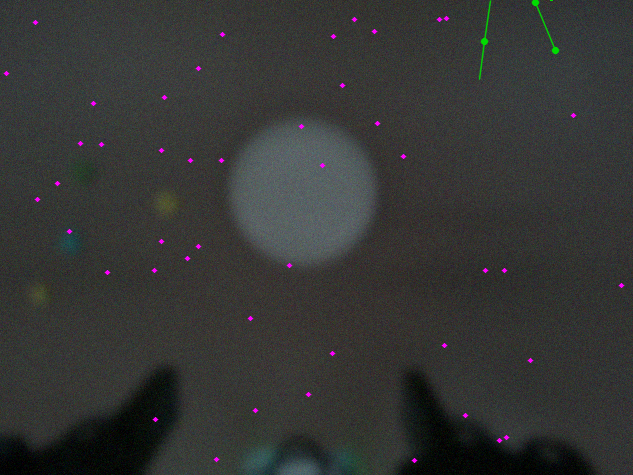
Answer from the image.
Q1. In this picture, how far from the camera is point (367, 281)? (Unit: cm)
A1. About 57.9 centimeters.

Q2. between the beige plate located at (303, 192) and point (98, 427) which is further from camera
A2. The beige plate located at (303, 192).

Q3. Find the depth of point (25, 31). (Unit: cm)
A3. About 47.8 centimeters.

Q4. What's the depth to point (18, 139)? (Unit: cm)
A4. About 51.5 centimeters.

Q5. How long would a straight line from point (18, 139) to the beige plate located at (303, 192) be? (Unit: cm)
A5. About 39.3 centimeters.

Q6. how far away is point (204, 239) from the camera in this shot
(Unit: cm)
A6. About 55.9 centimeters.

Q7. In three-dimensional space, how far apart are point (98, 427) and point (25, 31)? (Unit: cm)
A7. About 57.5 centimeters.

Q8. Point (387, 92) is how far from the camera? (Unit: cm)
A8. About 50.2 centimeters.

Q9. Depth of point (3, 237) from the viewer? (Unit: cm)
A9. About 55.6 centimeters.

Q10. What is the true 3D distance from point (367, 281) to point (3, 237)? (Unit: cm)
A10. About 54.1 centimeters.

